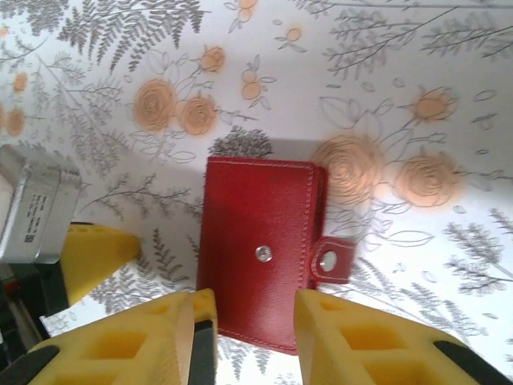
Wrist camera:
<question>Is the red card holder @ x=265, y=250 positioned to the left or right of the gripper in this frame?</question>
<answer>Right.</answer>
<question>Suppose you drive the end effector forward by 20 cm. Would you still come up short of the red card holder?</question>
<answer>No.</answer>
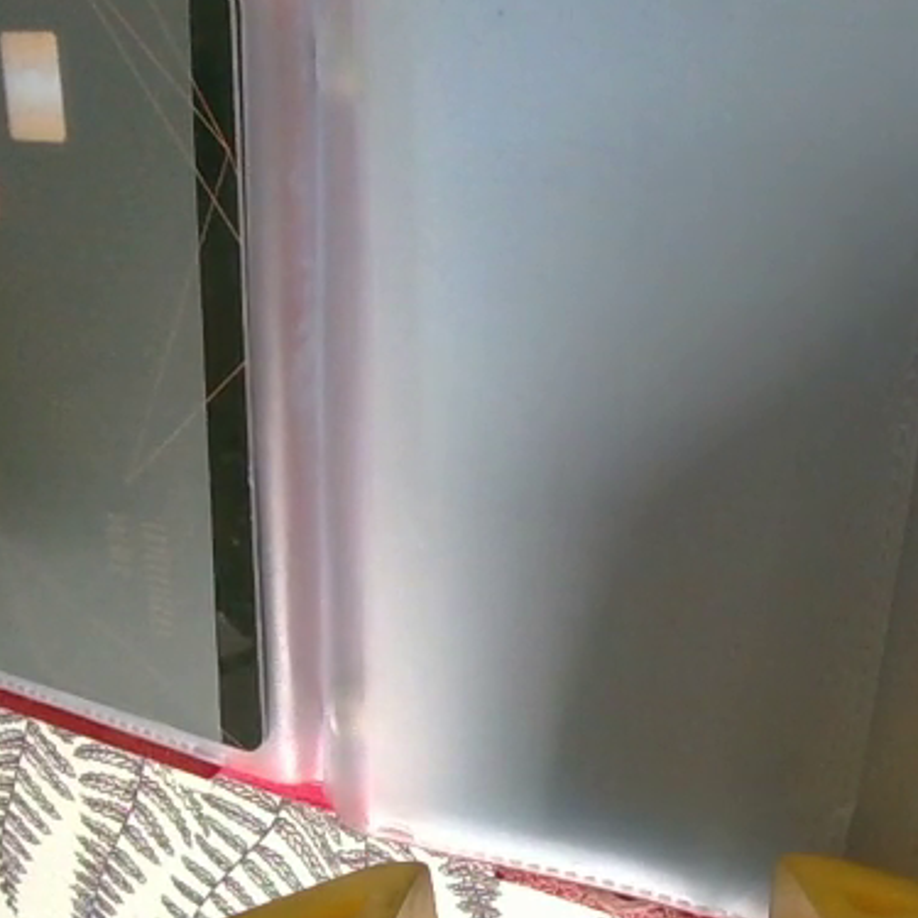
<question>Is the black credit card positioned to the left or right of the gripper in this frame?</question>
<answer>Left.</answer>
<question>Suppose you drive the end effector forward by 11 cm. Would you still come up short of the black credit card?</question>
<answer>No.</answer>
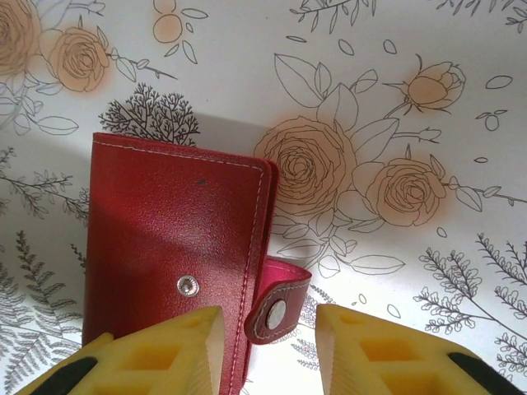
<question>Is the red card holder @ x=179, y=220 positioned to the left or right of the gripper in this frame?</question>
<answer>Left.</answer>
<question>Suppose you drive the end effector forward by 7.9 cm. Would you still come up short of the red card holder?</question>
<answer>No.</answer>
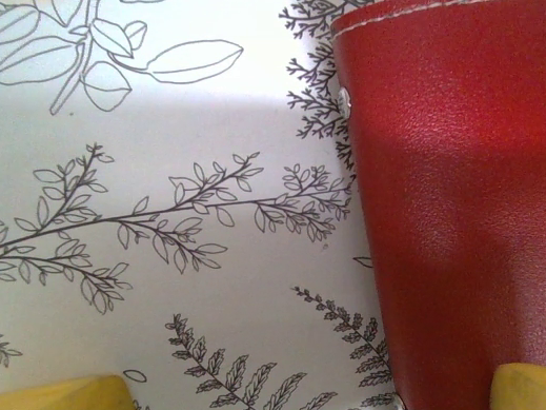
<question>Is the red card holder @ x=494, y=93 positioned to the left or right of the gripper in this frame?</question>
<answer>Right.</answer>
